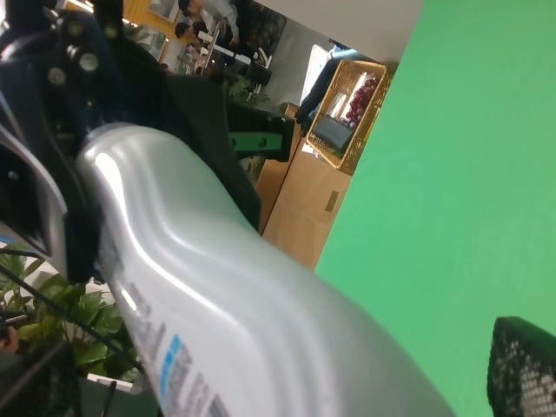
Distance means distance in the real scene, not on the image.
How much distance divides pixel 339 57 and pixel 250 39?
9.878 ft

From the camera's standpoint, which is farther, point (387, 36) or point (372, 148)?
point (387, 36)

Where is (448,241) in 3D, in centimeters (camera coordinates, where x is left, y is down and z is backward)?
(-16.0, 3.1, -50.3)

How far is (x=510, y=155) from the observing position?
0.471 meters

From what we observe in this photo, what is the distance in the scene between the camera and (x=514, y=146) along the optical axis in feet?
1.545

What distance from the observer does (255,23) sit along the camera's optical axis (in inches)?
166.28

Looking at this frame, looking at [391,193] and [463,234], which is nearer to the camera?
[463,234]

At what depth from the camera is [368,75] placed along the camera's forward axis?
4.250 feet

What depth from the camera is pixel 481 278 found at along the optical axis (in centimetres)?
44.6

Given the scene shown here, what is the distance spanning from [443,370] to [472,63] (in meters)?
0.333

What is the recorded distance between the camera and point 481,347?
0.417 meters

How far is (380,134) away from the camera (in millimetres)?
725

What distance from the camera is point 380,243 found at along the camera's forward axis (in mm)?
609

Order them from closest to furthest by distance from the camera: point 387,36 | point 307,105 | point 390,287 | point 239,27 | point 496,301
point 496,301, point 390,287, point 387,36, point 307,105, point 239,27

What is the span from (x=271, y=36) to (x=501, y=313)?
414.6 cm

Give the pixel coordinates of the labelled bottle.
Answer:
(217, 294)

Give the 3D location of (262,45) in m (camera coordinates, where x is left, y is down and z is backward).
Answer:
(0.138, -1.317, -4.279)

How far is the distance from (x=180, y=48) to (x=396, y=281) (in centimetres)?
393.6
